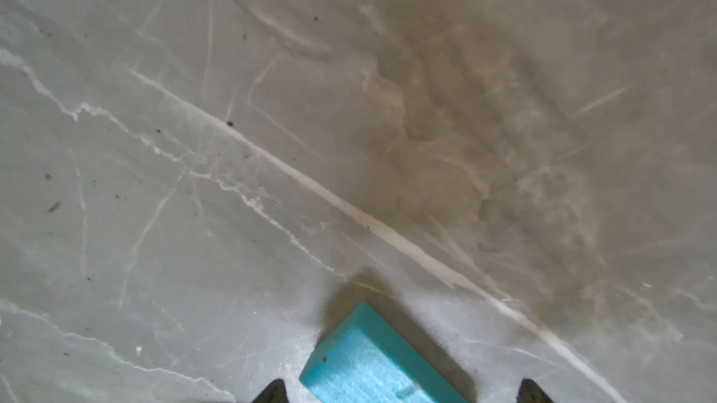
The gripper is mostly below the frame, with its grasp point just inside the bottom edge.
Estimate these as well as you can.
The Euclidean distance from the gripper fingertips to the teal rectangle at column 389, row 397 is 7 mm.
